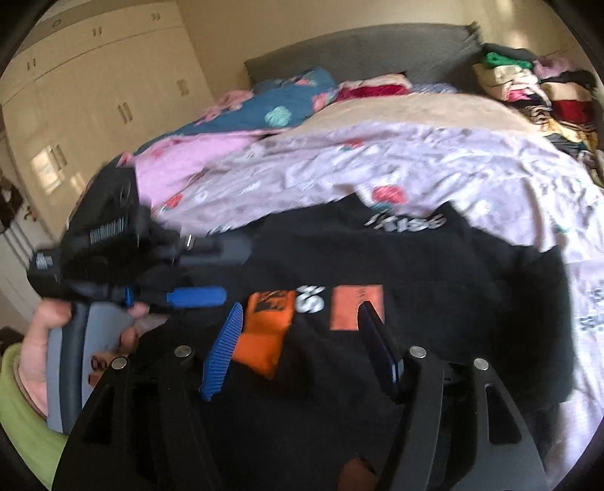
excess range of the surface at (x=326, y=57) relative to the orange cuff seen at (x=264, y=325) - 1.258 m.
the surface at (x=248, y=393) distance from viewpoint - 0.156 m.
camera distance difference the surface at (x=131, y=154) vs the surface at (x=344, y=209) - 0.428 m.
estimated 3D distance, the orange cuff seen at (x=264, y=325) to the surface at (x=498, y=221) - 0.311 m.
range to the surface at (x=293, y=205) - 0.372 m.
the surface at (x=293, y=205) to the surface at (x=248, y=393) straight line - 0.286 m.
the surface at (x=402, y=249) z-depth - 0.228 m.
